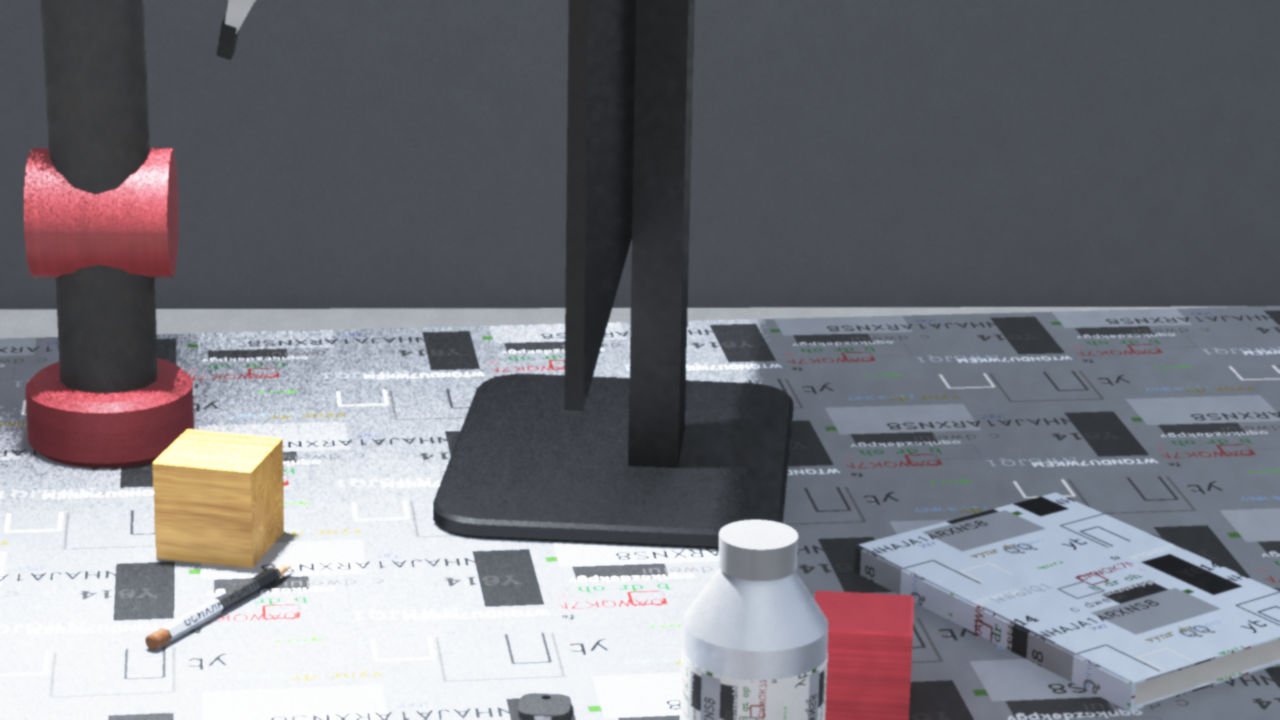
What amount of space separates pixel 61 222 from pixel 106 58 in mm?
87

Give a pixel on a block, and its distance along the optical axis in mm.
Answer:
(868, 655), 1313 mm

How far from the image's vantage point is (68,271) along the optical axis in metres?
1.58

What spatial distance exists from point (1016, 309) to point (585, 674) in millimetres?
2875

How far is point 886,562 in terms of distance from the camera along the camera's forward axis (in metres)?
1.46

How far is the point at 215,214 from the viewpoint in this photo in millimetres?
4085

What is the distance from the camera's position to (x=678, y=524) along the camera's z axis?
1507 millimetres

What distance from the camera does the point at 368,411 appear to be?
5.513 feet

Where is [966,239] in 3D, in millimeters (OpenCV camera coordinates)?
(430, -159, 4161)

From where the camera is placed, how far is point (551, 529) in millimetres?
1506

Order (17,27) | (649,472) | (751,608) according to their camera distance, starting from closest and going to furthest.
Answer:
(751,608)
(649,472)
(17,27)

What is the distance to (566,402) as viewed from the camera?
132.0 centimetres

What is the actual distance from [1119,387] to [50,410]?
0.58 meters

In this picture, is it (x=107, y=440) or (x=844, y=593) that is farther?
(x=107, y=440)

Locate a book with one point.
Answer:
(1085, 598)

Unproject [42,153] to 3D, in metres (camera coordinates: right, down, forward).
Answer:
(-0.298, -0.103, 1.576)

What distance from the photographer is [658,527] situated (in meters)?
1.50

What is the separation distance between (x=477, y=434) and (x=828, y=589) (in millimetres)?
244

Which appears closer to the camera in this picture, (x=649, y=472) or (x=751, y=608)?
(x=751, y=608)
